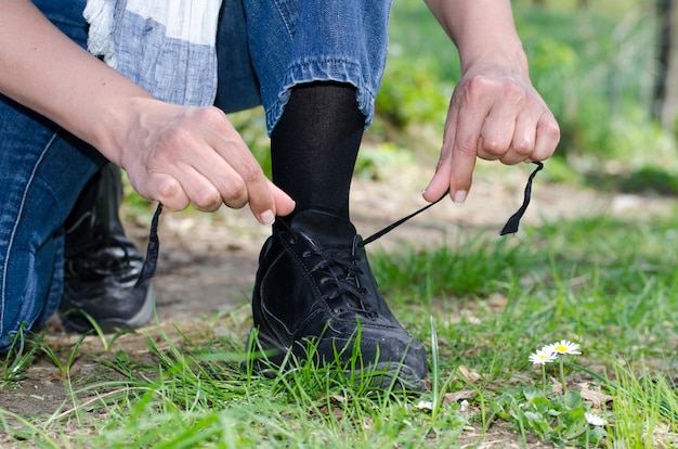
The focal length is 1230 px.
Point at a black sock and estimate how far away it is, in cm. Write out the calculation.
Position in the image: (317, 146)
Edge pixels: (312, 208), (324, 82)
Size in pixels = √((324 - 312)² + (208 - 82)²) = 127 px
True size ≈ 10.8 cm
Distance from the camera = focal length × true size / size in pixels = 1230 × 10.8 / 127 = 104.6 cm
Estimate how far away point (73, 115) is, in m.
0.906
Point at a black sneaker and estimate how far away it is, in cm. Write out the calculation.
Position in the image: (328, 302)
Edge pixels: (268, 241), (413, 388)
Size in pixels = √((413 - 268)² + (388 - 241)²) = 206 px
True size ≈ 17.7 cm
Distance from the camera = focal length × true size / size in pixels = 1230 × 17.7 / 206 = 105.7 cm
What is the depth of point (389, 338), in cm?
101.5
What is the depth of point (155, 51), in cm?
104.0
